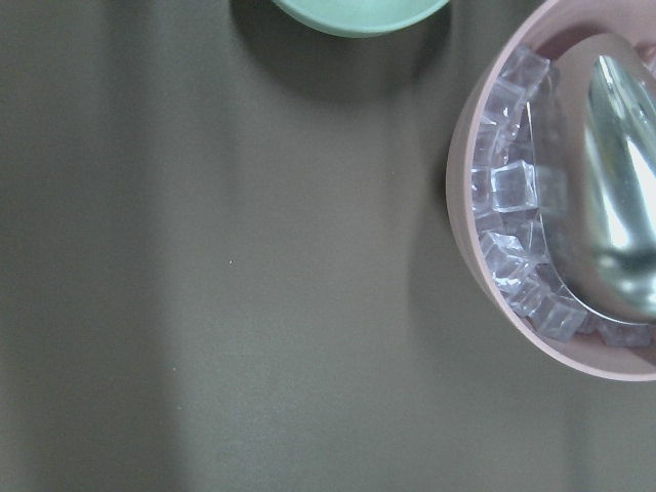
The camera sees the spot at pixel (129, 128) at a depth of 28 cm.
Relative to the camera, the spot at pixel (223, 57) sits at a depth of 28 cm.
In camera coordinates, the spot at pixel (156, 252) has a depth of 28 cm.
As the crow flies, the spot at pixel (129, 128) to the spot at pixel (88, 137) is 2 cm.
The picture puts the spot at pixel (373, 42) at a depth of 29 cm.
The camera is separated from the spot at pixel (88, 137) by 27 cm.
